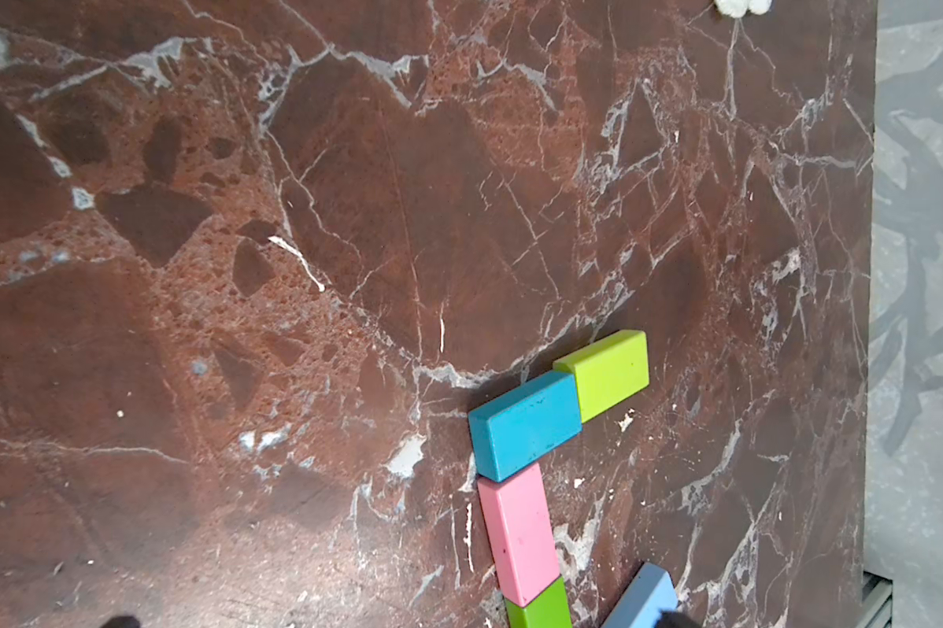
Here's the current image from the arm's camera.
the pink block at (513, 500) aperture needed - 3 centimetres
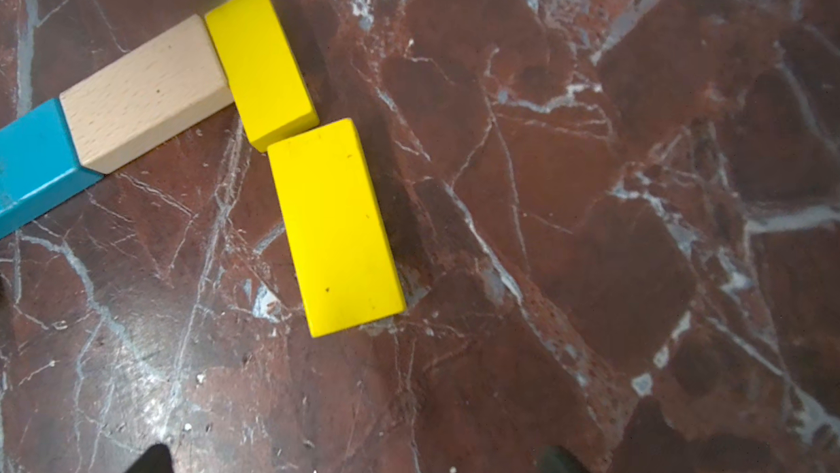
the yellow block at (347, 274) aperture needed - 3 centimetres
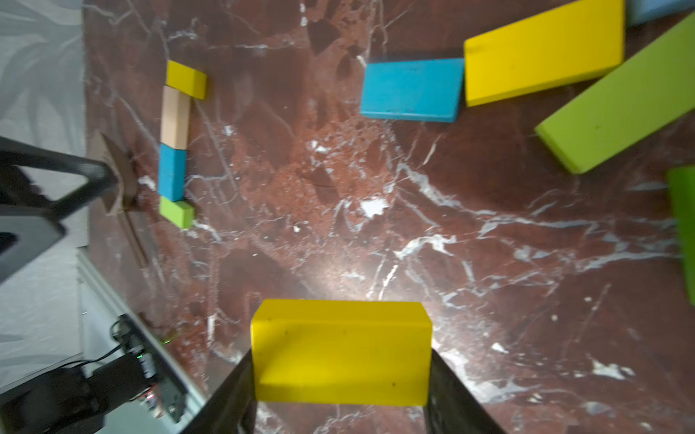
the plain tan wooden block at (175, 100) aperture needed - 3 centimetres
